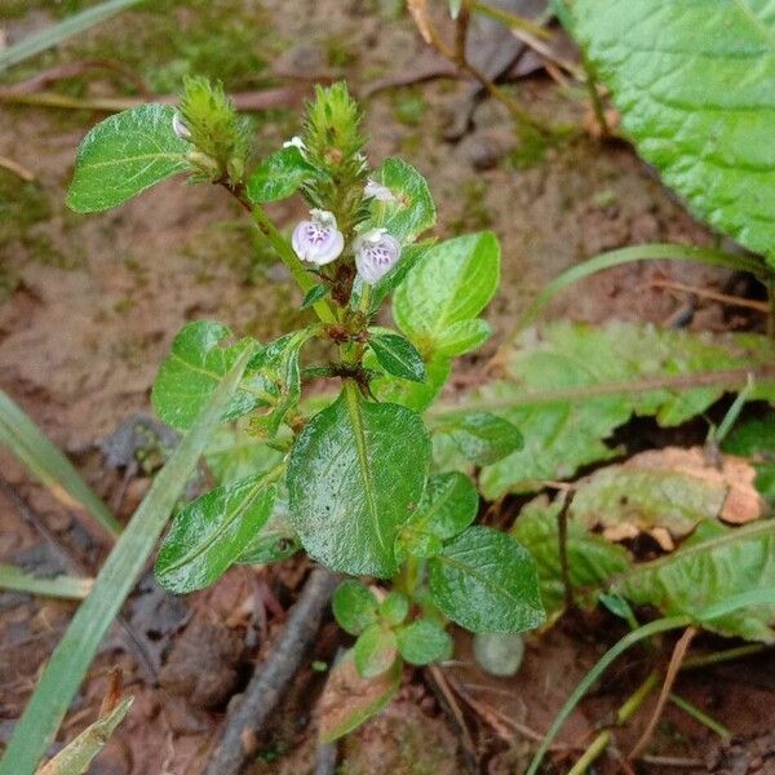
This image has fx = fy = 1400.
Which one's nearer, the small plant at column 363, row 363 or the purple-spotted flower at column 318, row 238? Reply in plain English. The small plant at column 363, row 363 and the purple-spotted flower at column 318, row 238 differ in depth, and the closer of them is the purple-spotted flower.
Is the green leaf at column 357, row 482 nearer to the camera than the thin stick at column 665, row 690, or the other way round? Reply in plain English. In this photo, of the thin stick at column 665, row 690 and the green leaf at column 357, row 482, the one closer to the camera is the green leaf.
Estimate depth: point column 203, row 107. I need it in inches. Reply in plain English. The camera sees point column 203, row 107 at a depth of 9.2 inches.
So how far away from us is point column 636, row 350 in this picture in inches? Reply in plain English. Point column 636, row 350 is at a depth of 14.9 inches.
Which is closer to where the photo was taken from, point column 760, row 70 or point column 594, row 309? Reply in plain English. In this photo, of point column 760, row 70 and point column 594, row 309, the one closer to the camera is point column 760, row 70.
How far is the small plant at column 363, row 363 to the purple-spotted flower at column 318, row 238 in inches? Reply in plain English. distance from the small plant at column 363, row 363 to the purple-spotted flower at column 318, row 238 is roughly 1.8 inches
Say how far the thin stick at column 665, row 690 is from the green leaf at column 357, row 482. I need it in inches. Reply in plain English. In the real scene, the thin stick at column 665, row 690 and the green leaf at column 357, row 482 are separated by 3.9 inches, point to point.
